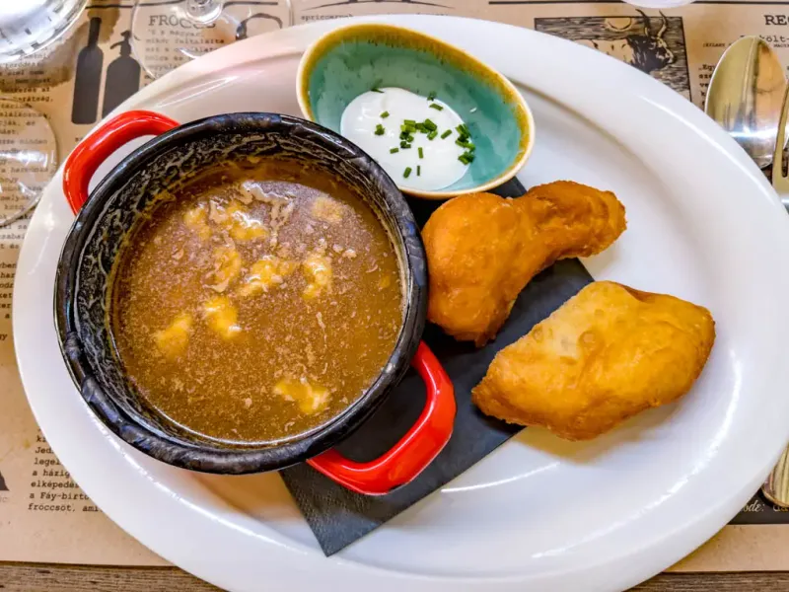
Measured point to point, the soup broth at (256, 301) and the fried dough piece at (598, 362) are 5.1 in apart.
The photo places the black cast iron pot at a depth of 13.1 in.
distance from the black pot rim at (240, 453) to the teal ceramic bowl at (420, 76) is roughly 6.9 in
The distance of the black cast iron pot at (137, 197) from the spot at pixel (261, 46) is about 3.7 in.
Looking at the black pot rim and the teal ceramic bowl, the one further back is the teal ceramic bowl.
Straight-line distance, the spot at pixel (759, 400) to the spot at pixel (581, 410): 2.8 in.
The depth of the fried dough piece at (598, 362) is 13.3 in.
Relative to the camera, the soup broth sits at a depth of 13.1 in.
